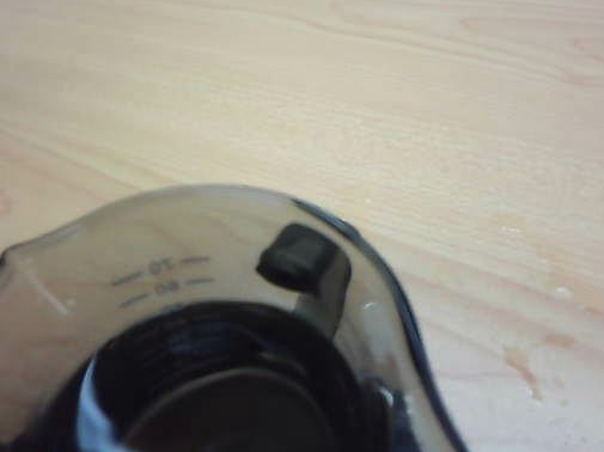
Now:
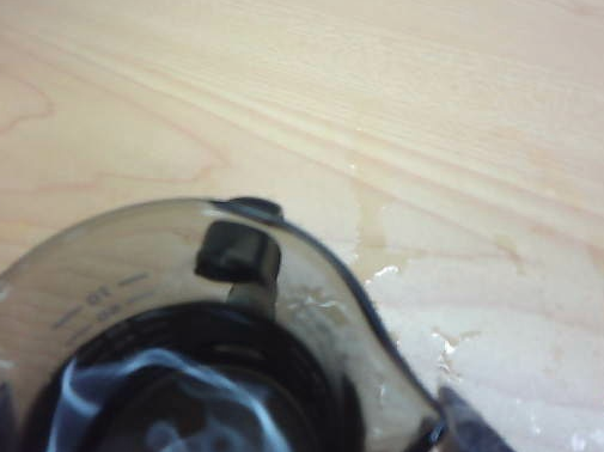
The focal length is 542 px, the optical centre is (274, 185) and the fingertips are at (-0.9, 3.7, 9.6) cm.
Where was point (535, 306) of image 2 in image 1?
[557, 442]
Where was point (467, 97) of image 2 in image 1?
[459, 180]
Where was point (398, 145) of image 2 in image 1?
[386, 237]
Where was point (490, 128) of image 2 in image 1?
[489, 216]
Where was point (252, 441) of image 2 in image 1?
out of view
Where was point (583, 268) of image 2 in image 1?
out of view
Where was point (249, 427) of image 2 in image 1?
out of view
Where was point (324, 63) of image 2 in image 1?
[304, 148]
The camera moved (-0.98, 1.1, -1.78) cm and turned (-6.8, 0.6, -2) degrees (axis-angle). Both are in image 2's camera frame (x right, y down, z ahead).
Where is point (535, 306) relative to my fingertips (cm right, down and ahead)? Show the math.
Match in image 1: (557, 442)
Lens distortion: small
Corrected for the turn = (557, 442) rotated by (6.8, -0.6, 2) degrees = (529, 375)
Parallax in y = 375 - 306 = 69 px
Pixels from centre = 375 - 185 = 190 px
Depth = (focal length · move down - pixels from centre · move ahead) / parallax = (542 · 1.1 - 190 · (-1.78)) / 69 = (596.2 - (-338.2)) / 69 = 934.4 / 69 = 13.5 cm
Right of the camera = (x - centre x) · depth / focal length = (535 - 274) · 13.5 / 542 = 6.5 cm
Down from the camera = (y - centre y) · depth / focal length = (306 - 185) · 13.5 / 542 = 3.0 cm
From the fingertips = (right, down, depth) - fingertips = (6.5, 3.0, 13.5) - (-0.9, 3.7, 9.6) = (7.4, -0.7, 3.9) cm
Between the fingers? no
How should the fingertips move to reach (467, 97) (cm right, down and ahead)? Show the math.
Match in image 1: (459, 180)
Lens distortion: small
Corrected for the turn = (459, 180) rotated by (6.8, -0.6, 2) degrees = (455, 122)
Parallax in y = 122 - 97 = 25 px
Pixels from centre = 122 - 185 = -63 px
Depth = (focal length · move down - pixels from centre · move ahead) / parallax = (542 · 1.1 - (-63) · (-1.78)) / 25 = (596.2 - 112.14) / 25 = 484.06 / 25 = 19.4 cm
Right of the camera = (x - centre x) · depth / focal length = (467 - 274) · 19.4 / 542 = 6.9 cm
Down from the camera = (y - centre y) · depth / focal length = (97 - 185) · 19.4 / 542 = -3.1 cm
From the fingertips = (right, down, depth) - fingertips = (6.9, -3.1, 19.4) - (-0.9, 3.7, 9.6) = (7.8, -6.8, 9.8) cm
Between the fingers? no
